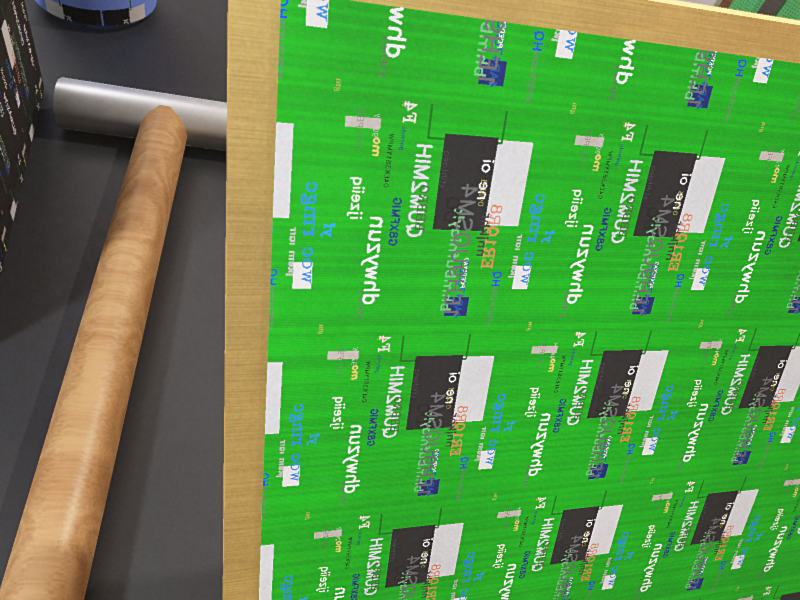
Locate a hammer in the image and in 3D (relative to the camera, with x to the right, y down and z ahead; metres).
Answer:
(104, 331), at (-0.118, 0.013, 0.250)

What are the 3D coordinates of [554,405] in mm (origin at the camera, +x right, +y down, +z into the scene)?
(41, 28, 168)

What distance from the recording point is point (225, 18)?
45.7 cm

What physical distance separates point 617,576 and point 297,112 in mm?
175

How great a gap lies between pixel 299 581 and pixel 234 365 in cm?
6.8

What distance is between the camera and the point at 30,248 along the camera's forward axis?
29.6 cm

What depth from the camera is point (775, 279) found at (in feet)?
0.57

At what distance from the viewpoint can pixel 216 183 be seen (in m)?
0.35

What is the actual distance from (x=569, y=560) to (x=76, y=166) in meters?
0.31

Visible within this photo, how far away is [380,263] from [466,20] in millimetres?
52

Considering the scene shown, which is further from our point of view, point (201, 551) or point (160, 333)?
point (160, 333)

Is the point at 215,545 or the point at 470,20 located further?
the point at 215,545

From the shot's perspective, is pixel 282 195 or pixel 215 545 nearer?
pixel 282 195

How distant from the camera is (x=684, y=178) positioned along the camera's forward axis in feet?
0.50

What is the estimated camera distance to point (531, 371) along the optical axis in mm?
162

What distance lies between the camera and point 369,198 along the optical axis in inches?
5.21

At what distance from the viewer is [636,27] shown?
0.14 m

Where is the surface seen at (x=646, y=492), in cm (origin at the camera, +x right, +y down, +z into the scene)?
(7.5, 5.9, 19.2)
